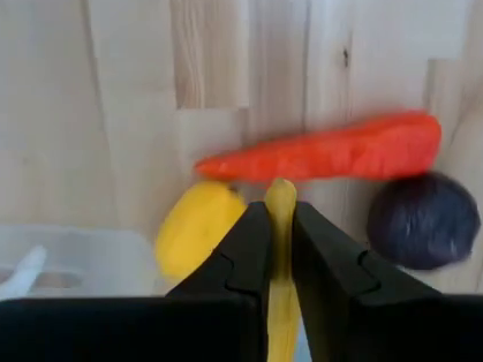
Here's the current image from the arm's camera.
If every pixel's x is replaced by image width minus x, does the yellow corn cob at (280, 198) then sit to the left or right of the dark purple beet at (424, 216)?
Answer:
Right.
Is the dark purple beet at (424, 216) closer to the right or left edge of the photo?
Answer:
Right.
If the camera's near clipping plane were pushed steadily outward, which of the yellow corn cob at (280, 198) or the dark purple beet at (424, 216) would get clipped first?
Answer:
The yellow corn cob.
If the gripper traveled in a straight line from the camera to each object, which trip would be shorter, the yellow corn cob at (280, 198) or the dark purple beet at (424, 216)?
Answer:
The yellow corn cob.
